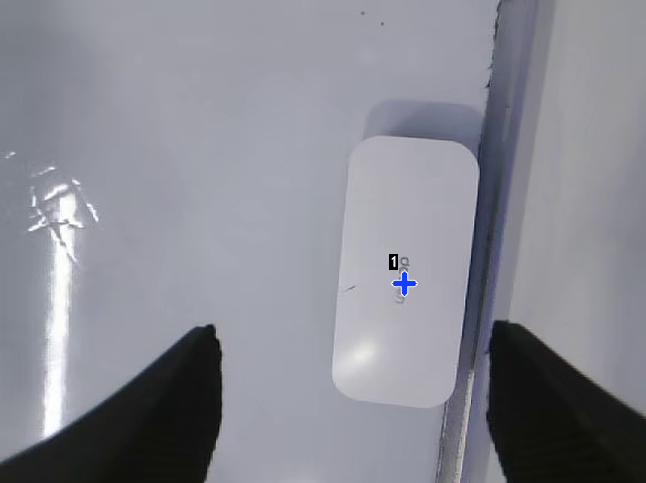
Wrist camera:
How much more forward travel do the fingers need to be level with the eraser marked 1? 0.13 meters
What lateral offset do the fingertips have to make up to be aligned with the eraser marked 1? Right: 0.03 meters
